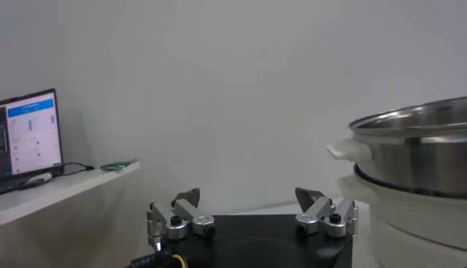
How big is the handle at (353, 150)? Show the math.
Actual size: about 6.5 cm
Edges: (328, 146), (371, 153)
Apparent size = sqrt((371 - 328)^2 + (153 - 146)^2) = 44 px
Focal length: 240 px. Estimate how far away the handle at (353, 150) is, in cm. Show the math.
Distance = focal length * actual size / apparent size = 240 * 6.5 / 44 = 35.5 cm
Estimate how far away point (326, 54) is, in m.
0.617
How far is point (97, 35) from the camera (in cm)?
71.1
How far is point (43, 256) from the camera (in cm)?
82.5
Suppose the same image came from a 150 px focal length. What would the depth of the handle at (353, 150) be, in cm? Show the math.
Distance = focal length * actual size / apparent size = 150 * 6.5 / 44 = 22.2 cm
